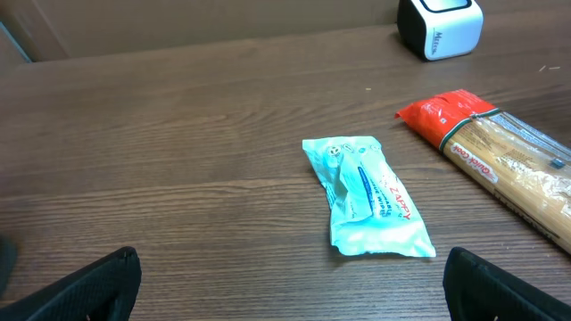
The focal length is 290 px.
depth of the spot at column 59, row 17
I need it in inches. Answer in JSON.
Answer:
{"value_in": 23.1}
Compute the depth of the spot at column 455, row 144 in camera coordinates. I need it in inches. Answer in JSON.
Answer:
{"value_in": 11.2}
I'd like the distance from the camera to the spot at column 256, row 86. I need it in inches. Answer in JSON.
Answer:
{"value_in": 17.4}
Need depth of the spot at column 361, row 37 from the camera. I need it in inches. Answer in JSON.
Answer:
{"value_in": 20.8}
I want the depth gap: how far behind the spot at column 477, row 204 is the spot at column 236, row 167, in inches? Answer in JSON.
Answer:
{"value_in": 2.5}
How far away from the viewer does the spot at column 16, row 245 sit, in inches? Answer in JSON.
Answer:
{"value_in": 10.9}
